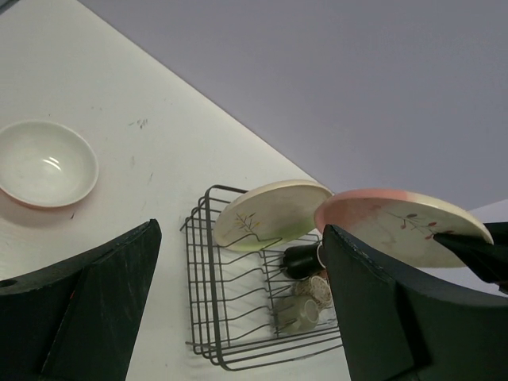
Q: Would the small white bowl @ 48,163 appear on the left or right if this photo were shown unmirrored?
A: Left.
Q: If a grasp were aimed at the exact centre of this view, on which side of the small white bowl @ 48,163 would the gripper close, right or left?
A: Right.
